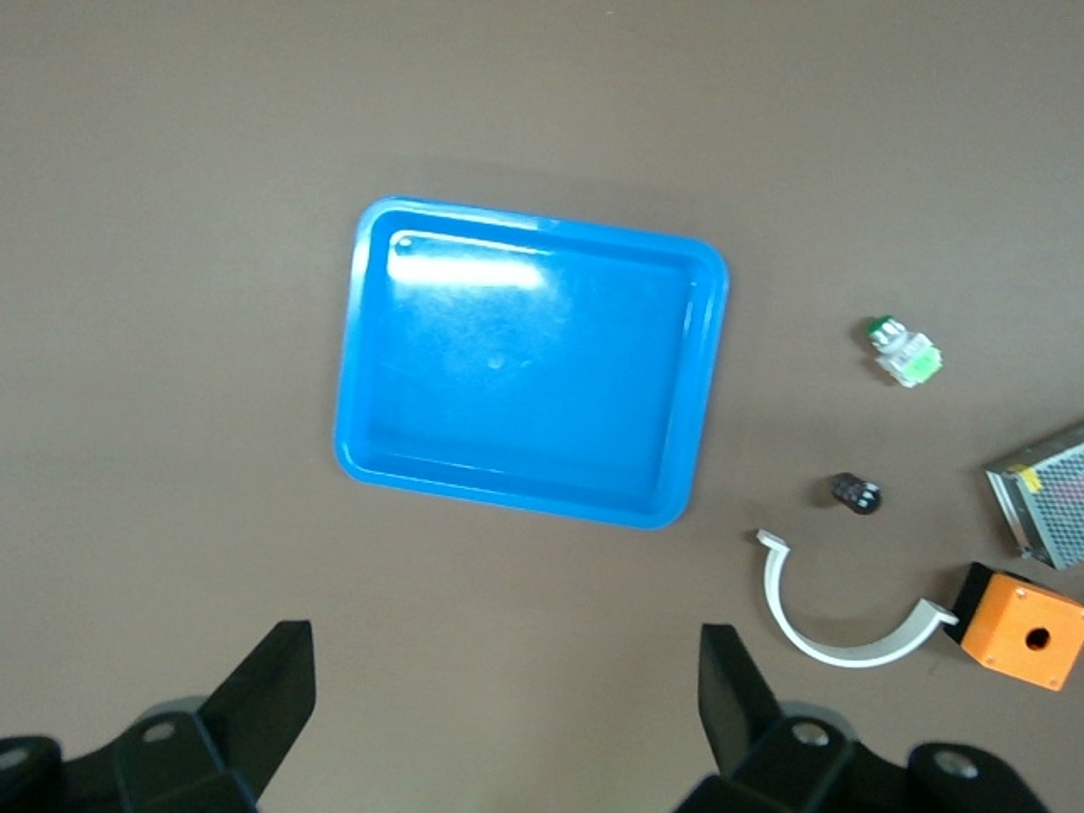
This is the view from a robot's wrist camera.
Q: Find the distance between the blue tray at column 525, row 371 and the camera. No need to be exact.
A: 62 cm.
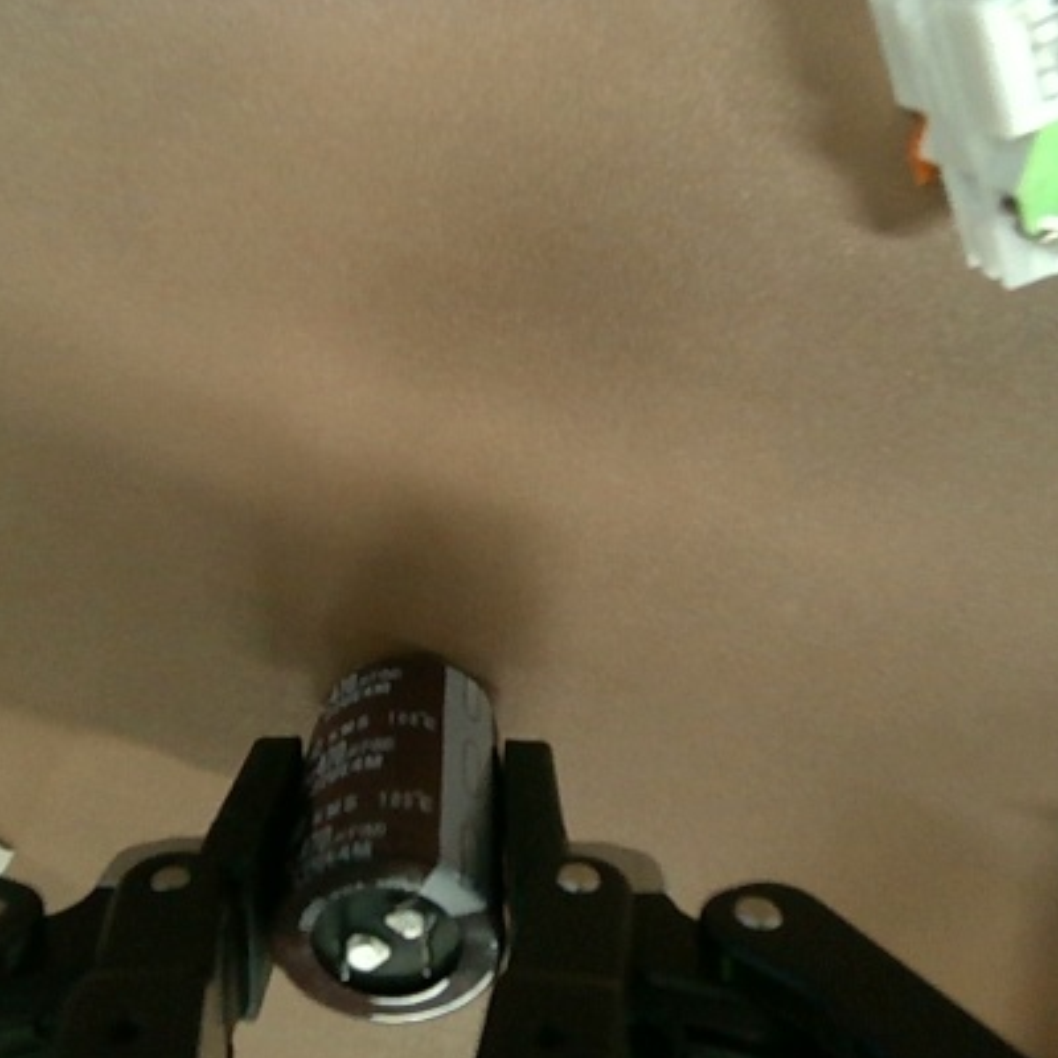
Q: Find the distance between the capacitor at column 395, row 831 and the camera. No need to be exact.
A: 13 cm.
